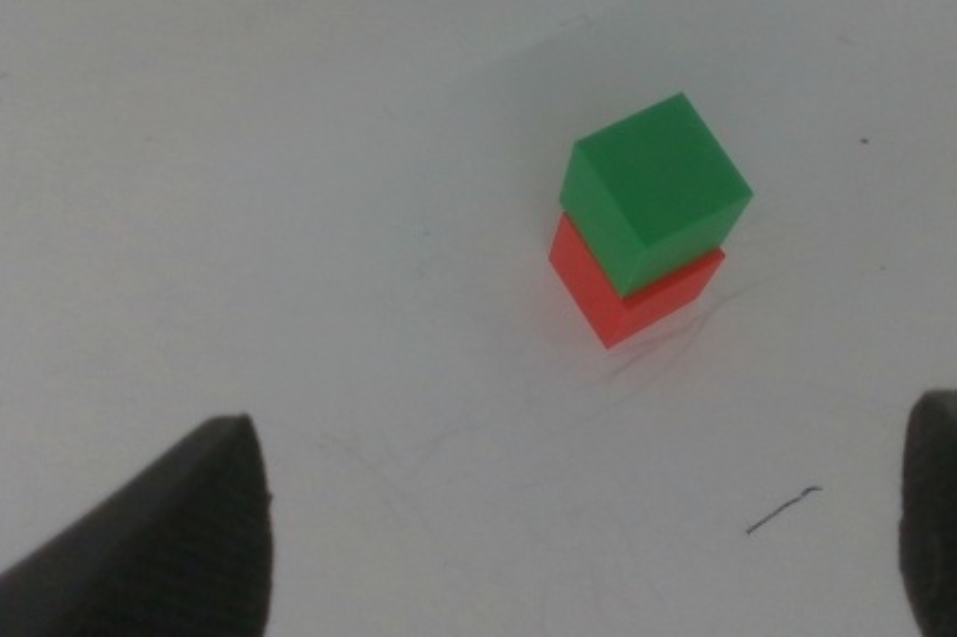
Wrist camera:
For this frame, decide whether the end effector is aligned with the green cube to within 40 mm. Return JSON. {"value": false}
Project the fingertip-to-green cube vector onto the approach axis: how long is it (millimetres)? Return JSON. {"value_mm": 257}
